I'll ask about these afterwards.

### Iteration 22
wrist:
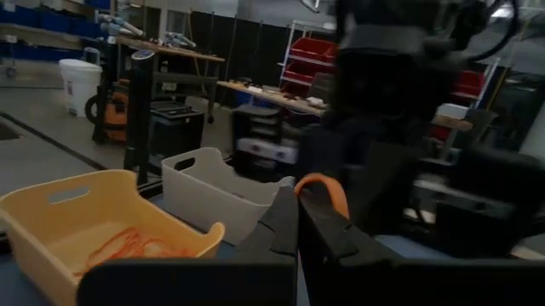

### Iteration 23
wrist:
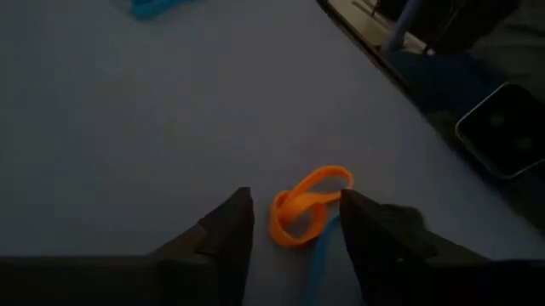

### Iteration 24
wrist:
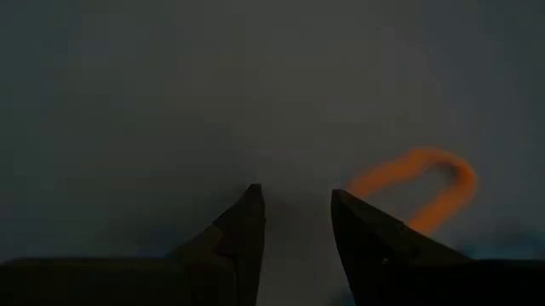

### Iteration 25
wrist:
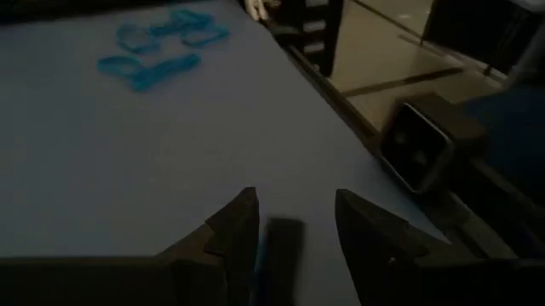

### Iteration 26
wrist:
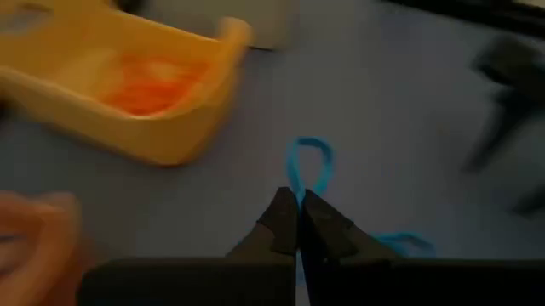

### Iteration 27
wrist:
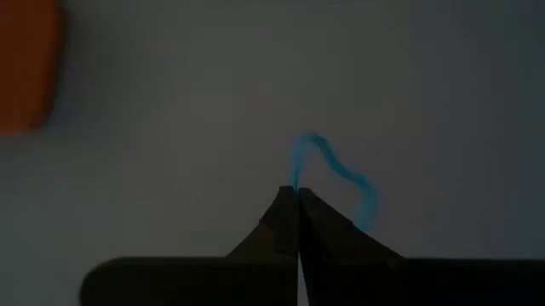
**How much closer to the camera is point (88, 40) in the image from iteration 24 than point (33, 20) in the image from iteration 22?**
3.58 metres

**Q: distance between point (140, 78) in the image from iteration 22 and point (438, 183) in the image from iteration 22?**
1.91 metres

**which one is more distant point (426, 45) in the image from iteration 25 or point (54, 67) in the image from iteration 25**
point (426, 45) in the image from iteration 25

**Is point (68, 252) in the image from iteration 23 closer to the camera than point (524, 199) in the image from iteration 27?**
yes

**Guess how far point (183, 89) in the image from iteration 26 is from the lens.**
0.28 metres

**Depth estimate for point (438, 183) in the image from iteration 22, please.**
0.16 metres

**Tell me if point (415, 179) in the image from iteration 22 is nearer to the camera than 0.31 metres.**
yes

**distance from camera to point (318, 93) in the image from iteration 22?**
2.89 metres

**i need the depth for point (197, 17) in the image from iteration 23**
0.20 metres

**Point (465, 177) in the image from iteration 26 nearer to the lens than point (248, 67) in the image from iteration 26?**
yes

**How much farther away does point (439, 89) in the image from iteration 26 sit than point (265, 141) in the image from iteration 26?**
0.08 metres

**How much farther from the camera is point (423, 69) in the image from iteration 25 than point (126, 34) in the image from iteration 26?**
1.63 metres

